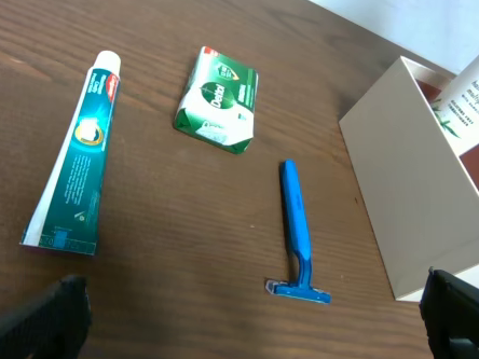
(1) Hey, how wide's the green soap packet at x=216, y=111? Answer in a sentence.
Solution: It's about 5.4 cm across.
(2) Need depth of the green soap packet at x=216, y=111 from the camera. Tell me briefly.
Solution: 25.5 cm, roughly.
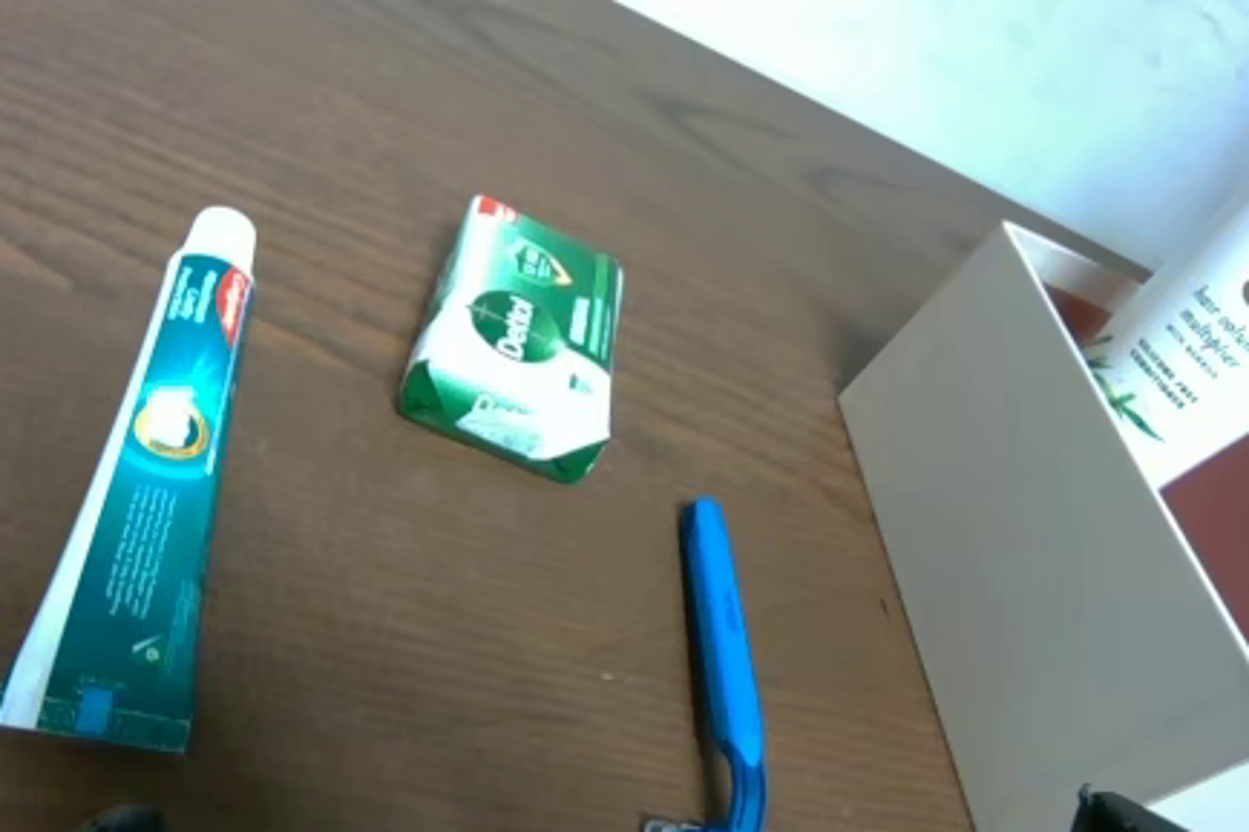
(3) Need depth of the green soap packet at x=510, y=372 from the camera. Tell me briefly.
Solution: 25.5 cm, roughly.
